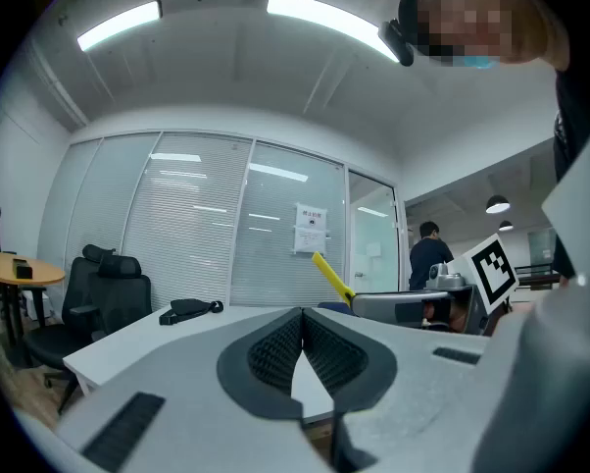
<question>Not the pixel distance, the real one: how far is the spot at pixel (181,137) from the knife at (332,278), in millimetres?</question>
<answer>roughly 1909 millimetres</answer>
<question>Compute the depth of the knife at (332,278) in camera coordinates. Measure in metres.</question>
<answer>0.180 metres, roughly.</answer>
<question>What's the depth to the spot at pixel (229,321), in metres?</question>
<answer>The spot at pixel (229,321) sits about 0.782 metres away.</answer>
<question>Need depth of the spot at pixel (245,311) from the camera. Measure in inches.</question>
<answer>39.1 inches.</answer>
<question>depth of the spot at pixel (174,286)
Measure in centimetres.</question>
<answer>About 97.6 centimetres from the camera.</answer>
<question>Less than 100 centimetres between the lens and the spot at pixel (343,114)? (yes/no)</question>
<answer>no</answer>
